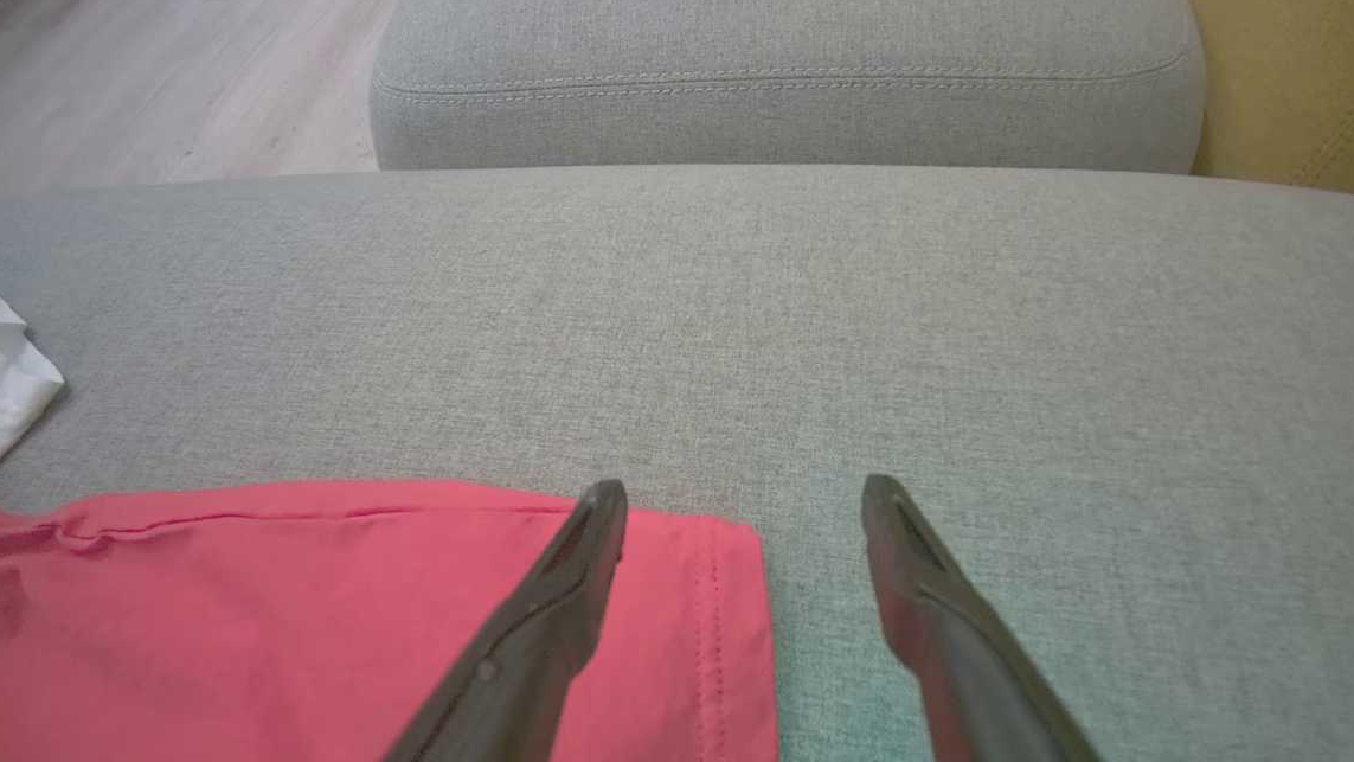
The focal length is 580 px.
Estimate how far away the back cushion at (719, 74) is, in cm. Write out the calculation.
Actual size ≈ 51.8 cm
Edges: (372, 74), (1205, 74)
Apparent size = 1205 − 372 = 833 px
Distance = focal length × actual size / apparent size = 580 × 51.8 / 833 = 36.1 cm
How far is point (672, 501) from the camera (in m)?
0.163
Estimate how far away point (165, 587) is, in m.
0.152
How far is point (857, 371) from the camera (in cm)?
18.3
